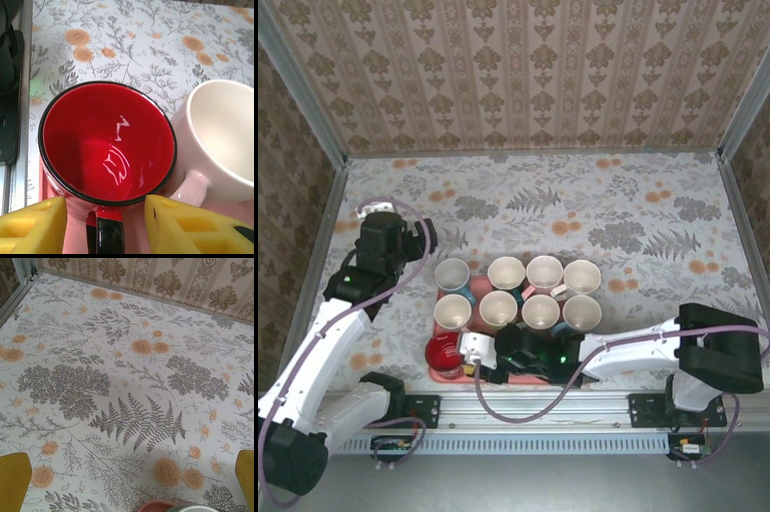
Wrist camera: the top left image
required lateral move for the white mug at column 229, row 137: right
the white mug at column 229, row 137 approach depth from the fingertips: 71 millimetres
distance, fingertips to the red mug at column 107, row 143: 106 millimetres
